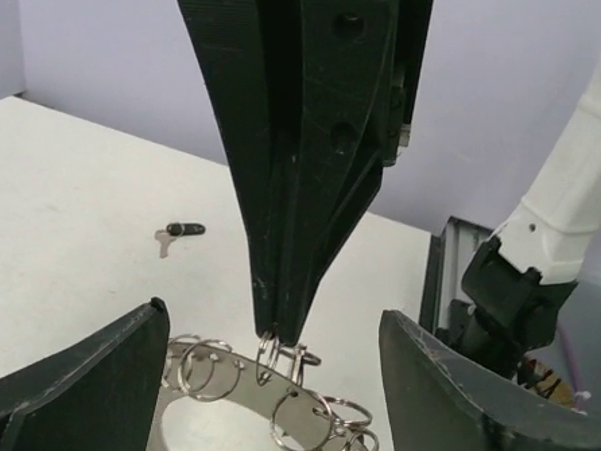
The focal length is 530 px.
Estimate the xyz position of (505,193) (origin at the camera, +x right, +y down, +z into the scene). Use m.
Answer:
(0.294, -0.046, 0.769)

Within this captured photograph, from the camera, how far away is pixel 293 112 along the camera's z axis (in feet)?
0.55

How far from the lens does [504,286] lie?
47.1 cm

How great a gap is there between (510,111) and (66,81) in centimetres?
68.8

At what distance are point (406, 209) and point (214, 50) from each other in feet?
2.30

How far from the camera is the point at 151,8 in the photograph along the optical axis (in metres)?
0.78

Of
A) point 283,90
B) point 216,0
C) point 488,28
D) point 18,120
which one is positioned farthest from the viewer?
point 18,120

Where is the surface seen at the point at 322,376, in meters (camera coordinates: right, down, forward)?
(0.021, 0.145, 0.503)

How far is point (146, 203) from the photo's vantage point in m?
0.68

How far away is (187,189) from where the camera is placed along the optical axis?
73.2cm

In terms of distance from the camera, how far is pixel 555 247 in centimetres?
43.8

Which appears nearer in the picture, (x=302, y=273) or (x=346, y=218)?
(x=302, y=273)

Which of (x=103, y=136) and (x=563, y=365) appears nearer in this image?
(x=563, y=365)

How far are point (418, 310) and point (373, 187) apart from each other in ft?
1.43

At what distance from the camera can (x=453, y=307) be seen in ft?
2.04

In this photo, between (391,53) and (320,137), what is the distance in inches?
1.21

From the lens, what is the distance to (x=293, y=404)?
18.7 cm
